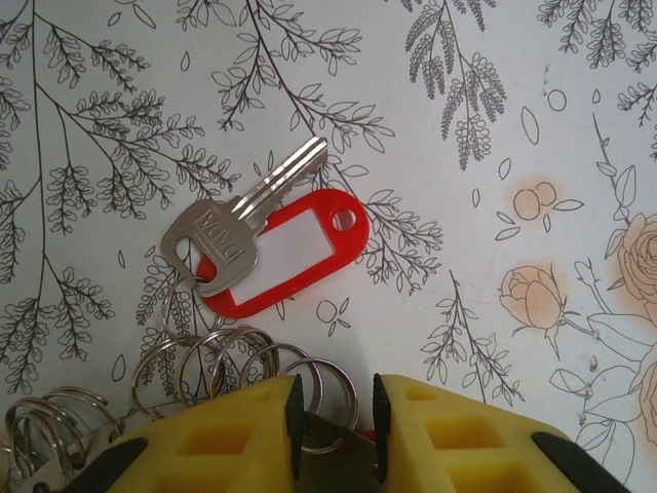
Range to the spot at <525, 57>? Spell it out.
twelve centimetres
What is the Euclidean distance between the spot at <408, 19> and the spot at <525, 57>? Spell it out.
four centimetres
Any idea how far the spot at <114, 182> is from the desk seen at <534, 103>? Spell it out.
twelve centimetres
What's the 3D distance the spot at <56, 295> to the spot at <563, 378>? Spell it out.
fourteen centimetres
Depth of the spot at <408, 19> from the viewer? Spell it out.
twelve centimetres
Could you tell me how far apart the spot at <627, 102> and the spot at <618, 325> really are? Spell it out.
six centimetres
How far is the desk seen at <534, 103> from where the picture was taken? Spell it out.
twelve centimetres
